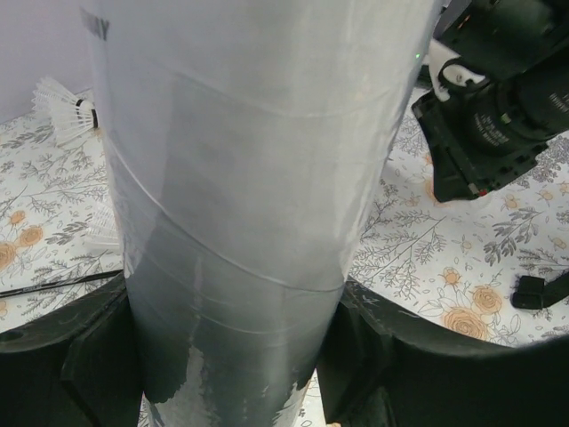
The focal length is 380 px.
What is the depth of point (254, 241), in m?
0.068
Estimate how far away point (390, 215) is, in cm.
44.9
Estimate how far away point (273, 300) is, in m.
0.077
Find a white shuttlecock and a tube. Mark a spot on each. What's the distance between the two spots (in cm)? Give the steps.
White shuttlecock: pixel (70, 110), depth ~ 53.5 cm
Tube: pixel (253, 88), depth ~ 5.2 cm
Gap across the image ~ 27.9 cm
Depth gap = 53.5 - 5.2 = 48.3 cm
Straight-line distance = sqrt(gap across the image**2 + depth gap**2) = sqrt(27.9**2 + 48.3**2) = 55.8 cm
